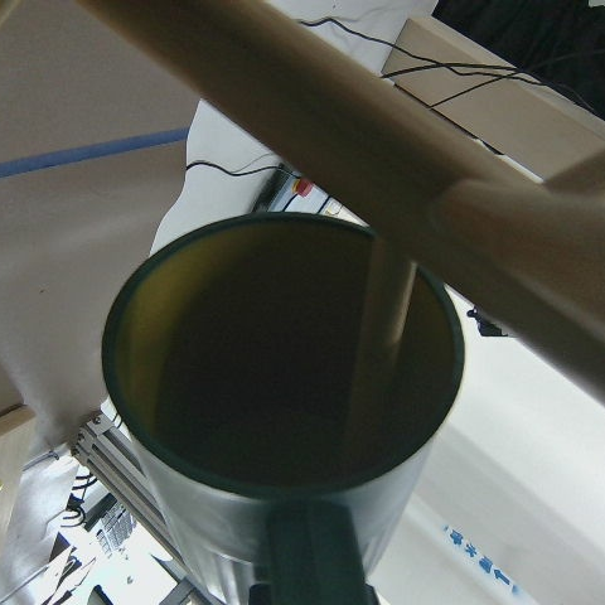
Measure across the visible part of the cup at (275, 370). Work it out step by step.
Actual size ≈ 9.1 cm
Edge pixels: (190, 567), (340, 221)
Size in pixels = √((340 − 190)² + (567 − 221)²) = 377 px
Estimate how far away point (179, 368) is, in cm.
16.4
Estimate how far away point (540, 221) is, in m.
0.09
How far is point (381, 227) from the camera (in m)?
0.12
